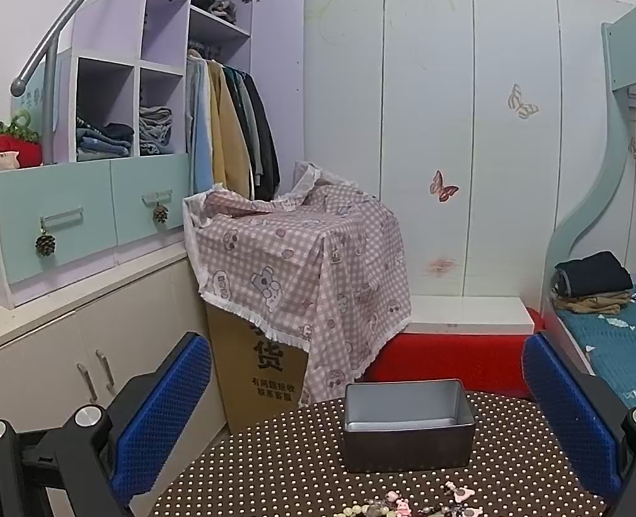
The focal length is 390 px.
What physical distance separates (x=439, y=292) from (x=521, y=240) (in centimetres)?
45.0

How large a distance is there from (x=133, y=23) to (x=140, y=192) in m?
0.531

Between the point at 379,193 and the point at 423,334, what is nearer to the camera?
the point at 423,334

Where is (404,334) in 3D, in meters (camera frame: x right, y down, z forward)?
(0.333, 0.301, 1.486)

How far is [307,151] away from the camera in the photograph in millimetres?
1737

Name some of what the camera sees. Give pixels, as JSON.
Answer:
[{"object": "grey box", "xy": [408, 425]}]

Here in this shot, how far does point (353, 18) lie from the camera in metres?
1.520

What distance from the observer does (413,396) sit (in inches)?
18.18

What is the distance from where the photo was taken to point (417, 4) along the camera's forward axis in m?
1.421

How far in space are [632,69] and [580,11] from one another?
1.434ft

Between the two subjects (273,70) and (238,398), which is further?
(273,70)

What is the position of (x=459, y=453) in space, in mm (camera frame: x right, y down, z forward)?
(150, 221, 376)

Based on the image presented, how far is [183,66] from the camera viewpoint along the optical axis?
1.191 meters

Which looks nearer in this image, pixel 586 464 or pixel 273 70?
pixel 586 464

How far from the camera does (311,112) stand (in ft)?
5.533

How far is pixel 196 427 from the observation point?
122.0 cm

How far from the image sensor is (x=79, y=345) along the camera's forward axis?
75.9 centimetres

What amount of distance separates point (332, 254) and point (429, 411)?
25.01 inches
